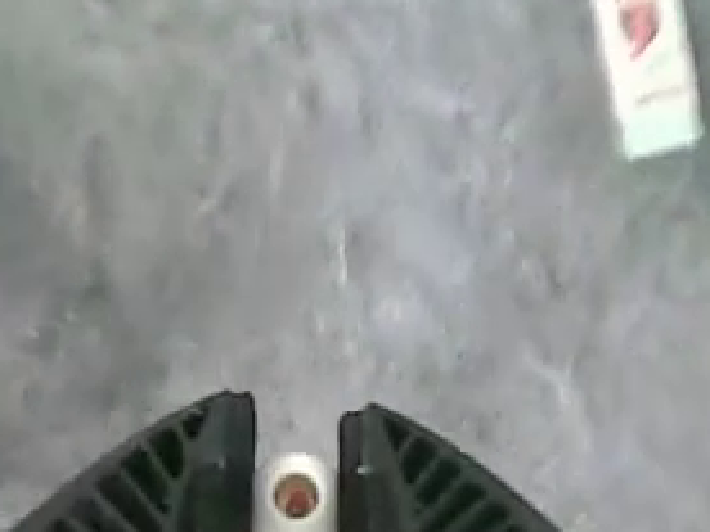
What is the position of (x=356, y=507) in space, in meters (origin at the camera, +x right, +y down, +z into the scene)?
(0.000, 0.026, 0.124)

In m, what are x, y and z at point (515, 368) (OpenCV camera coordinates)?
(0.037, 0.024, 0.267)

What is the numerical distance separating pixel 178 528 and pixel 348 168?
0.519 ft

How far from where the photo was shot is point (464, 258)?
264 mm

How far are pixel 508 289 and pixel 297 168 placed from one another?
0.183 feet

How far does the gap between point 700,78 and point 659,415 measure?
0.078m

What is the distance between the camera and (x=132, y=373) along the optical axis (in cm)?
26.5

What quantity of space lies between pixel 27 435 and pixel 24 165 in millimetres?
61

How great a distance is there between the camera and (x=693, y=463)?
0.889ft

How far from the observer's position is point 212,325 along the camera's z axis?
264mm

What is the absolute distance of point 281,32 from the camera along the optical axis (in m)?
0.258

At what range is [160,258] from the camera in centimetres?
26.2

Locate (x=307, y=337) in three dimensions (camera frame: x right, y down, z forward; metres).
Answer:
(-0.011, 0.016, 0.265)

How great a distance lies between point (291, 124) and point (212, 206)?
2.6cm

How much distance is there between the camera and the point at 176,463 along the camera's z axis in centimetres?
12.4

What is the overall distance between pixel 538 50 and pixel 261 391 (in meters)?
0.100

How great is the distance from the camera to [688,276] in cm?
26.6

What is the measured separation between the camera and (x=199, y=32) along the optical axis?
257mm
